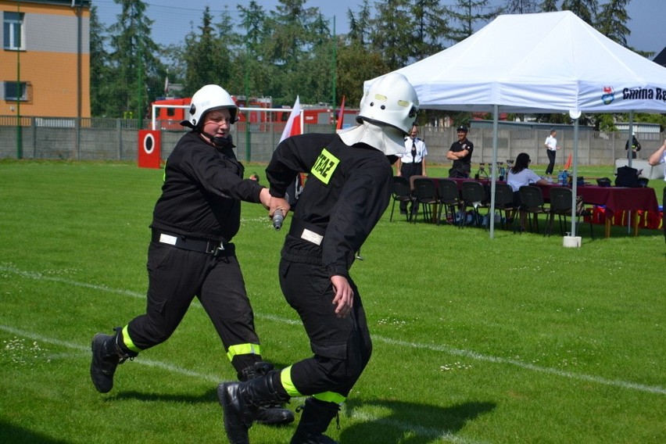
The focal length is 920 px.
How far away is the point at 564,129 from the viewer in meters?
50.2

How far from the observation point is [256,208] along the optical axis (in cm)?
2194

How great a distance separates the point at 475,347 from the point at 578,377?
109 cm

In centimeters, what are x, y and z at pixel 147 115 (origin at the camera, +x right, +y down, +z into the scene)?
(-836, -480, 4119)

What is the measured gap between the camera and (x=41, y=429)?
5445mm

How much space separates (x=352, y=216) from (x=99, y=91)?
4213 centimetres

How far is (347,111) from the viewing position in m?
48.7

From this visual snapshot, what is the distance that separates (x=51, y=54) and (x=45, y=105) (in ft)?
9.45

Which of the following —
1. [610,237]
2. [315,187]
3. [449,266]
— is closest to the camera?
[315,187]

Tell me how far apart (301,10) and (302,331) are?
44.5m

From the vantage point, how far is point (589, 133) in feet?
166

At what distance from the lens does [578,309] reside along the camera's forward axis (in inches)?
378

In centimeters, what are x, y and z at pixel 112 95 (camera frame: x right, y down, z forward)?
(-1012, -579, 4194)

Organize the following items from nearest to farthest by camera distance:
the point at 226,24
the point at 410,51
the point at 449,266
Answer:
the point at 449,266
the point at 226,24
the point at 410,51

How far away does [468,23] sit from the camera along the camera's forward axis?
63.3 m

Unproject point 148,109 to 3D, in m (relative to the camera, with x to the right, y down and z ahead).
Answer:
(-8.35, -5.10, 41.34)

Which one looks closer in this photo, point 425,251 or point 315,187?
point 315,187

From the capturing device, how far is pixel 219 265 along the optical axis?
565 cm

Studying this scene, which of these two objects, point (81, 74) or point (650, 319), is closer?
point (650, 319)

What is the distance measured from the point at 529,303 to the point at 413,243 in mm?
5457

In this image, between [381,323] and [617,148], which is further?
[617,148]

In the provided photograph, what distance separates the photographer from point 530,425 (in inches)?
223

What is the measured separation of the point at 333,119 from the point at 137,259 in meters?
29.4
